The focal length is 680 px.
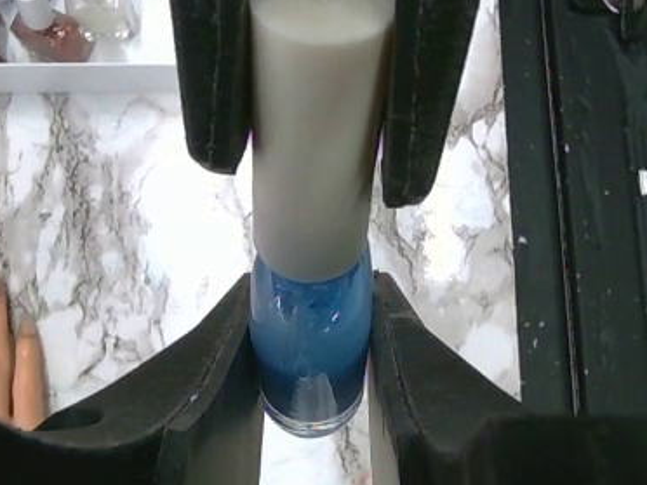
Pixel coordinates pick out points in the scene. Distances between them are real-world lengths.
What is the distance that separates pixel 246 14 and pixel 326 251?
0.04 m

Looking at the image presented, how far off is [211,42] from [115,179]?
353mm

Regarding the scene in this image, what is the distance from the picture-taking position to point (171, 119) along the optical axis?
41.0cm

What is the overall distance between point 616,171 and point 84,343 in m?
0.34

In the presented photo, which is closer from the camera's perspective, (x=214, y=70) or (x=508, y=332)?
(x=214, y=70)

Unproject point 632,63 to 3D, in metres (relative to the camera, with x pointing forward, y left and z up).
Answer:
(0.437, -0.205, 0.119)

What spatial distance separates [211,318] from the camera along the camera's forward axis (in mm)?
116

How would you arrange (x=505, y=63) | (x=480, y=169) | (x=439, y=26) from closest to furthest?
(x=439, y=26), (x=480, y=169), (x=505, y=63)

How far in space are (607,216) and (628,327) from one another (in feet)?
0.23

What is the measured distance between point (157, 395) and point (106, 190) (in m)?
0.34

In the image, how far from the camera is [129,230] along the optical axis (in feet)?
1.29

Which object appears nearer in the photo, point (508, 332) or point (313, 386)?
point (313, 386)

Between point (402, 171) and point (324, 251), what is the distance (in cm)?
2.3

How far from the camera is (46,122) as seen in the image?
404 mm

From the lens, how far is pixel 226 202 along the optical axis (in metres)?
0.40

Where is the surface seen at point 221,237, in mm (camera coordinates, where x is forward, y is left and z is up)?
(398, 59, 3)

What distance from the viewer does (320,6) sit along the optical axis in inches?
2.52

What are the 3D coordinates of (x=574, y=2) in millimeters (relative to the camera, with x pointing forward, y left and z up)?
(439, -168, 160)

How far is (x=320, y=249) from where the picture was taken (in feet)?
0.31

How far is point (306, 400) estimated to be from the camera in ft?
0.38

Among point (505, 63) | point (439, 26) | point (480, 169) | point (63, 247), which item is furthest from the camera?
point (505, 63)

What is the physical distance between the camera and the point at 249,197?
0.40 meters

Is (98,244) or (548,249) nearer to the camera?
(98,244)
